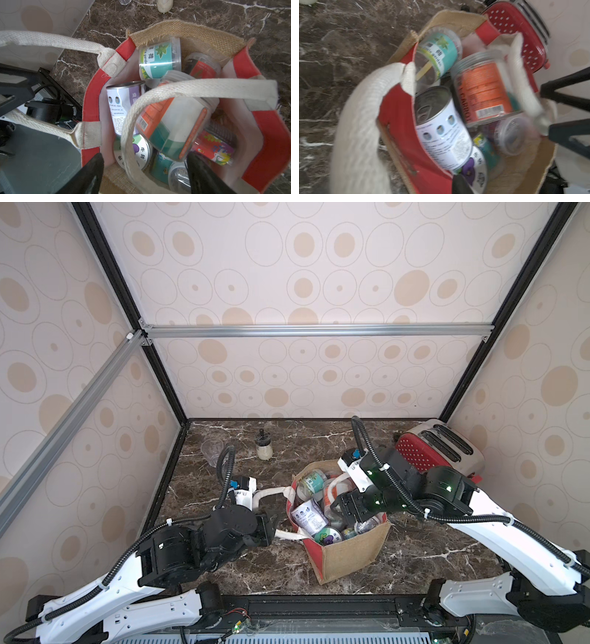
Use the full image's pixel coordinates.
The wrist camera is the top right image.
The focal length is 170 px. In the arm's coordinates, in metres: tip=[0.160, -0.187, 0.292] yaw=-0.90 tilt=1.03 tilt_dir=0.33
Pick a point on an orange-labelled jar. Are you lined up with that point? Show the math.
Orange-labelled jar: pixel (483, 87)
Where the gripper would land if it went straight down: (349, 182)
Error right in the image ≈ 0.113 m
Error up in the image ≈ 0.106 m
Image right, in the arm's axes = (cos(yaw), sin(yaw)) = (cos(-0.90), sin(-0.90)) = (0.622, -0.783)
Image up, in the arm's axes = (-sin(yaw), cos(yaw)) = (0.783, 0.622)
Move = error right × image right + error up × image up = 0.113 × (0.622, -0.783) + 0.106 × (0.783, 0.622) = (0.153, -0.023) m
New position = tip + move = (0.160, -0.187) + (0.153, -0.023) = (0.313, -0.210) m
Distance to move = √(0.153² + (-0.023)²) = 0.155 m
Lined up (within 0.02 m)? 0.155 ≥ 0.02, so no
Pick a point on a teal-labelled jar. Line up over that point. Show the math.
Teal-labelled jar: pixel (438, 50)
Where the gripper would land if it went straight down: (349, 182)
Error right in the image ≈ 0.054 m
Error up in the image ≈ 0.149 m
Image right, in the arm's axes = (cos(yaw), sin(yaw)) = (cos(-0.90), sin(-0.90)) = (0.622, -0.783)
Image up, in the arm's axes = (-sin(yaw), cos(yaw)) = (0.783, 0.622)
Move = error right × image right + error up × image up = 0.054 × (0.622, -0.783) + 0.149 × (0.783, 0.622) = (0.150, 0.050) m
New position = tip + move = (0.160, -0.187) + (0.150, 0.050) = (0.310, -0.137) m
Distance to move = √(0.150² + 0.050²) = 0.158 m
Already lined up (within 0.02 m)? 0.158 ≥ 0.02, so no
